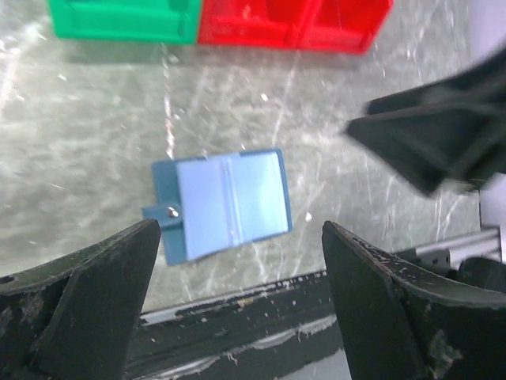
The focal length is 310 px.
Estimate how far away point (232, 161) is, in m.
0.341
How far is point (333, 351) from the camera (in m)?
0.412
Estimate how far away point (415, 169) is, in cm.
21.5
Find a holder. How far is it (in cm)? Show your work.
Location: (225, 204)
Edge pixels: (208, 156), (222, 250)
Span in pixels = sqrt((222 - 208)^2 + (250 - 156)^2) = 95 px
Actual span: about 10.2 cm
Depth = focal length * actual span / span in pixels = 310 * 10.2 / 95 = 33.3 cm
